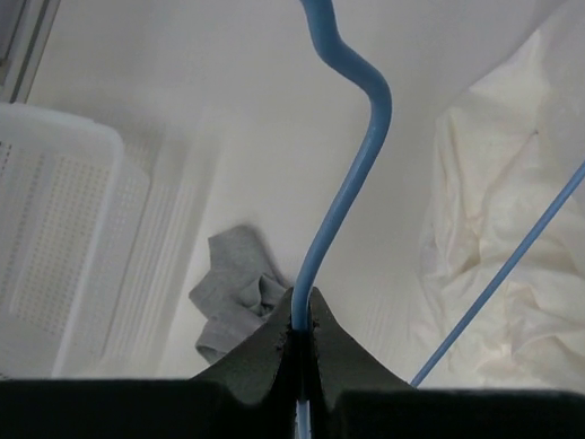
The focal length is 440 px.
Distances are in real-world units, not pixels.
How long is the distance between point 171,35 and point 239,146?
0.212 m

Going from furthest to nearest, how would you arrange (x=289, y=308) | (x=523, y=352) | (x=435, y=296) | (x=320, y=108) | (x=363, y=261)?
(x=320, y=108)
(x=363, y=261)
(x=435, y=296)
(x=523, y=352)
(x=289, y=308)

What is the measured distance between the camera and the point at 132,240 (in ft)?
2.003

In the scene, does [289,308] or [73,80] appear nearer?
[289,308]

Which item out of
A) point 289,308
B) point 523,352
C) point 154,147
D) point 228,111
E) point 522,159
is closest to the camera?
point 289,308

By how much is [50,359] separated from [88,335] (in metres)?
0.104

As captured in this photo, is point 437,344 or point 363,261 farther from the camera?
point 363,261

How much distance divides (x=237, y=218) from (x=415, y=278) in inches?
9.12

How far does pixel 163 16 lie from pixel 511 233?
0.562 metres

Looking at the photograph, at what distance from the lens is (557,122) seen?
0.384 m

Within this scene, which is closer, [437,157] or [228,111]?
[437,157]

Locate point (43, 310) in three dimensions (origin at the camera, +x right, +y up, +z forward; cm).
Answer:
(-36.6, -13.5, 66.0)

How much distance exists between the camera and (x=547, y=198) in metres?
0.389

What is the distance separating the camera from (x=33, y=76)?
742mm

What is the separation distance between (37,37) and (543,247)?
78.8 cm

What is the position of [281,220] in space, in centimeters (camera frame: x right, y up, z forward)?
(-1.2, -0.2, 54.2)

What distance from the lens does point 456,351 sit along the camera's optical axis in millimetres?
425

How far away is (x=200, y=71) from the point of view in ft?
2.035

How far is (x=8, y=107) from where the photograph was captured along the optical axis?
0.597 metres

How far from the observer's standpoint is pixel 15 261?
0.684 m

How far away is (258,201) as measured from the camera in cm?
55.8

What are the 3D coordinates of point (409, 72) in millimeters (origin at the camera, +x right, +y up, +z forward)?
(135, 169, 508)

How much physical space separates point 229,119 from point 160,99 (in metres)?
0.120
